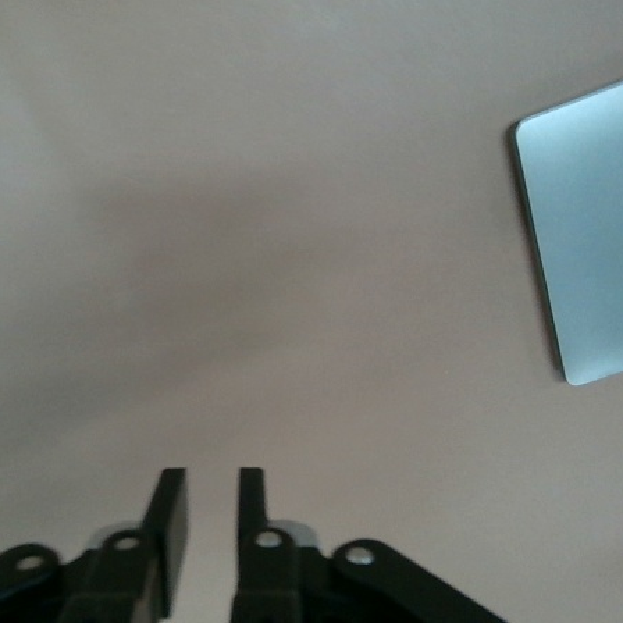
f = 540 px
Query: My hand camera: how far up or down to the laptop at <601, 157> from my aim? In m, please. Leave out the unit. Count up as positive.
Result: 0.137
Query: Would a 0.12 m advance of the TCP along its approach vector fall short of the laptop at <601, 157>?
Result: Yes.
Query: How much lateral travel brings the tool tip in line with the laptop at <601, 157>? In m, please. Leave out the unit. Positive means left.
Result: -0.247
